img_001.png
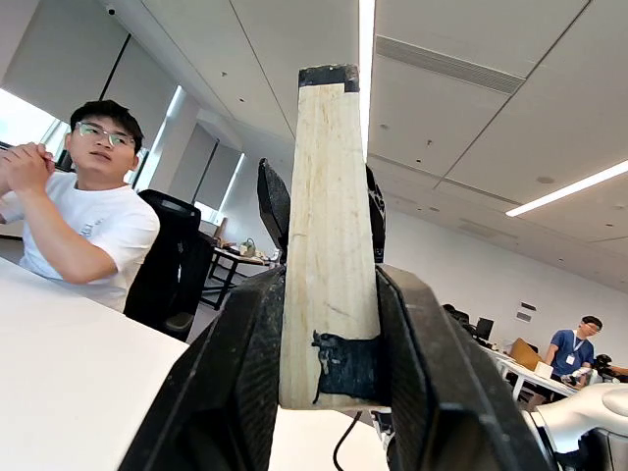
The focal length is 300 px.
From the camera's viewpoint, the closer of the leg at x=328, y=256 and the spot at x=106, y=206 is the leg at x=328, y=256.
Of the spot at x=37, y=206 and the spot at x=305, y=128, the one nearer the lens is the spot at x=305, y=128.
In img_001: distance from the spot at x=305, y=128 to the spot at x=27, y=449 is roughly 50.1 centimeters
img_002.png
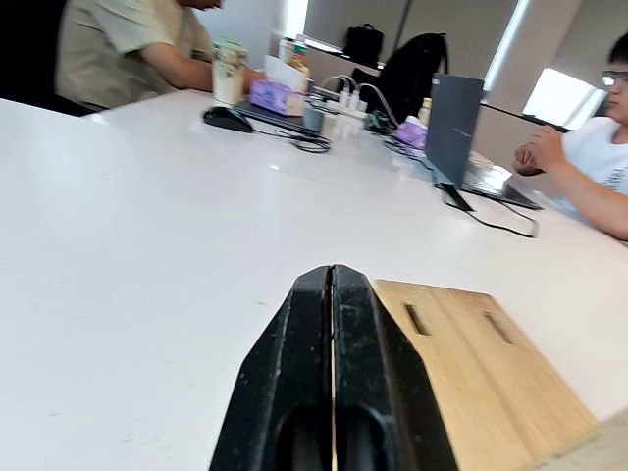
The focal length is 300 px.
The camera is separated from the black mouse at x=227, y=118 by 64.4 centimeters.
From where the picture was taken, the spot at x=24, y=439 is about 14.4 centimeters away.
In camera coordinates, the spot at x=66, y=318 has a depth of 20.4 centimeters.
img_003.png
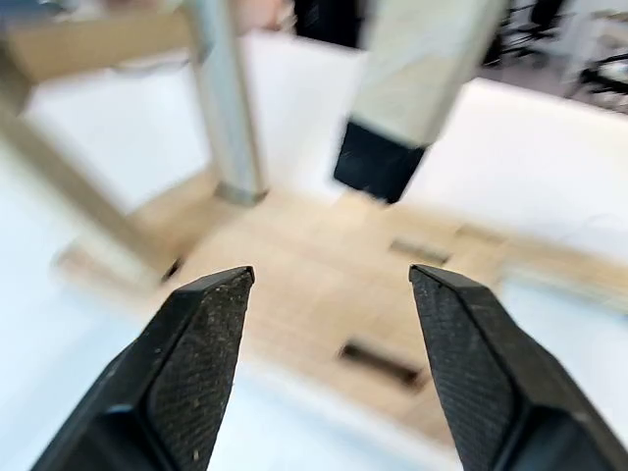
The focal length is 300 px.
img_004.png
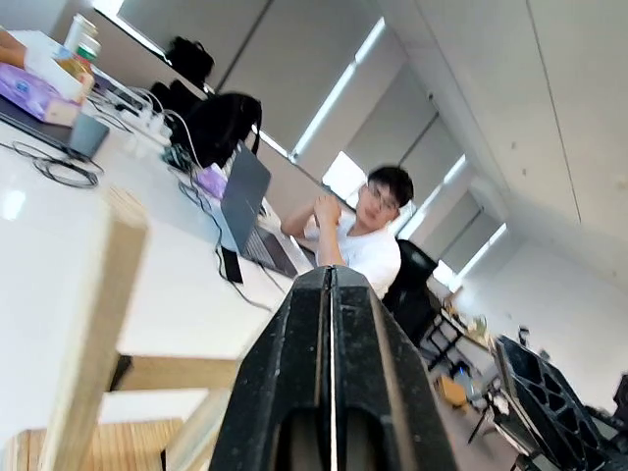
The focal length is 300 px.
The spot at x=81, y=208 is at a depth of 53.5 centimeters.
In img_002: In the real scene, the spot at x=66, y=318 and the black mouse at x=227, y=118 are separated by 55.7 centimeters, point to point.
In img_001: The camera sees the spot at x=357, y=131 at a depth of 12.0 centimeters.
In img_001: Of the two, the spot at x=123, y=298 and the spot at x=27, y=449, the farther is the spot at x=123, y=298.
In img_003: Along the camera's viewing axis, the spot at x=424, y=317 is 9.0 centimeters out.
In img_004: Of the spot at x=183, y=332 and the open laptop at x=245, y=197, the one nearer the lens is the spot at x=183, y=332.
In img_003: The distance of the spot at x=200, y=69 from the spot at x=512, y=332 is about 22.2 centimeters.
